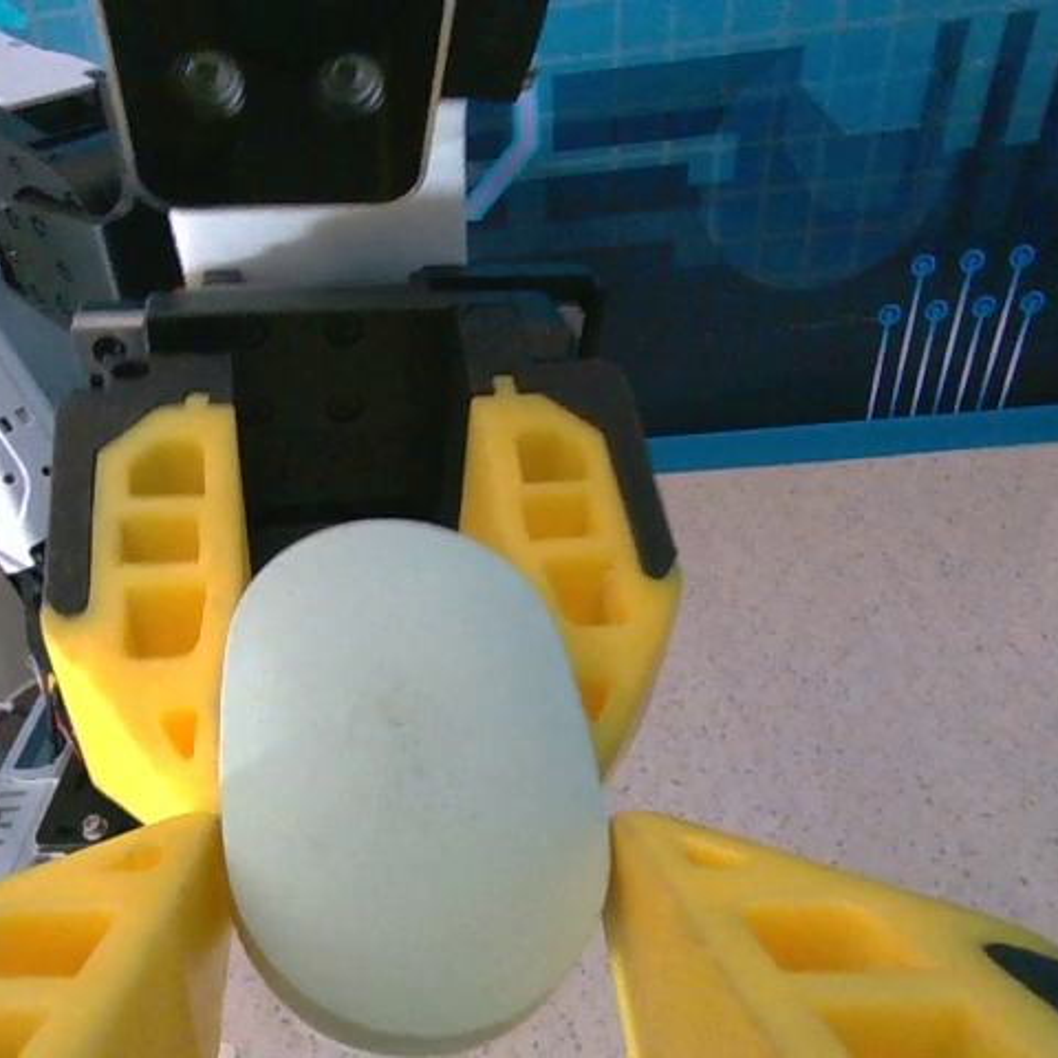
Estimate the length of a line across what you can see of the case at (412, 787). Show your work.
Physical span ~ 3.8 cm
Edge pixels: (221, 787), (602, 787)
Span in pixels = 602 - 221 = 381 px
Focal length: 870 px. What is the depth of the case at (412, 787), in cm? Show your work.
Depth = focal length * physical span / span in pixels = 870 * 3.8 / 381 = 8.7 cm
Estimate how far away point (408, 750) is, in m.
0.09
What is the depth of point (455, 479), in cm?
15.8
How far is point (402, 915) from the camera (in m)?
0.08
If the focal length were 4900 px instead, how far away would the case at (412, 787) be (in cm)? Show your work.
Depth = focal length * physical span / span in pixels = 4900 * 3.8 / 381 = 48.9 cm
